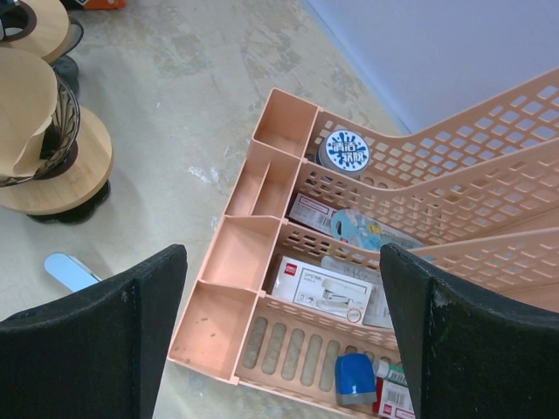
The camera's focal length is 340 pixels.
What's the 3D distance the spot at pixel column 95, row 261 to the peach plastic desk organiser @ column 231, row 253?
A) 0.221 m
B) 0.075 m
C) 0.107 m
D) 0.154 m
D)
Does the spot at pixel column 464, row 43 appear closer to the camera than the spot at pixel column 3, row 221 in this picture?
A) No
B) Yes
A)
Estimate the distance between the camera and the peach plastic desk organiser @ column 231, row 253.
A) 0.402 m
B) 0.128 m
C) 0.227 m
A)
